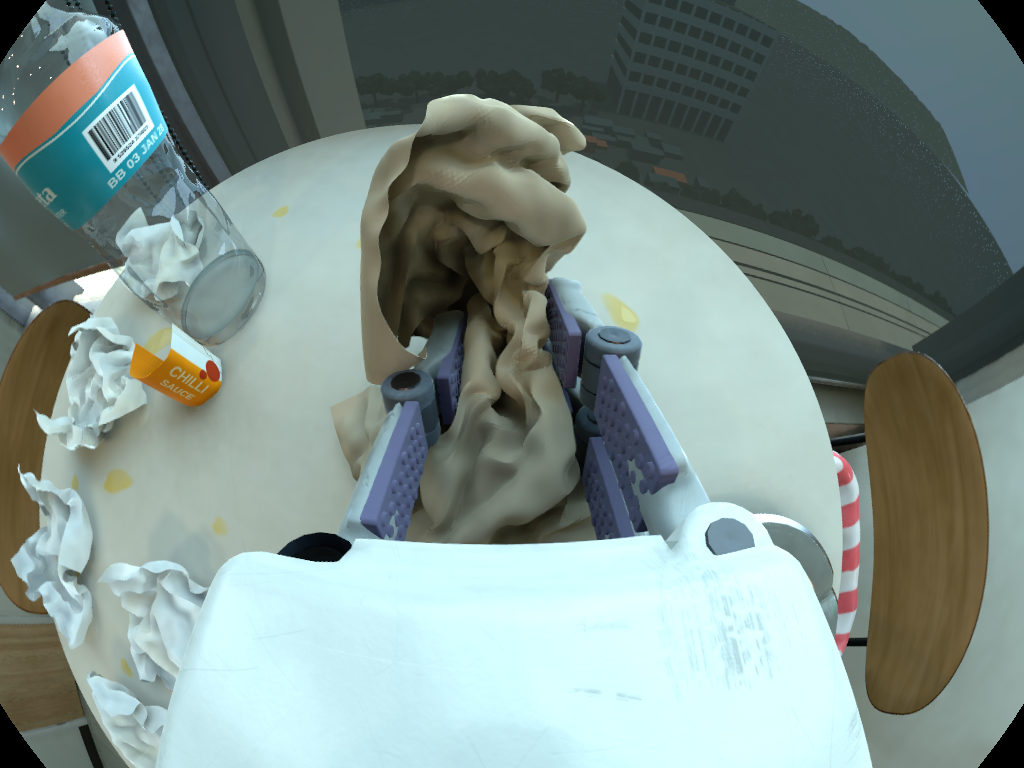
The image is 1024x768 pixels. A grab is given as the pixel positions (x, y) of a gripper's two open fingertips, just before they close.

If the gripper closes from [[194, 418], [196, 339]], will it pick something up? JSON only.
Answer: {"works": true}

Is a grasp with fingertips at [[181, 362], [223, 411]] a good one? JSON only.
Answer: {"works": true}

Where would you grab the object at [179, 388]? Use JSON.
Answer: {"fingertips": [[171, 450], [241, 317]]}

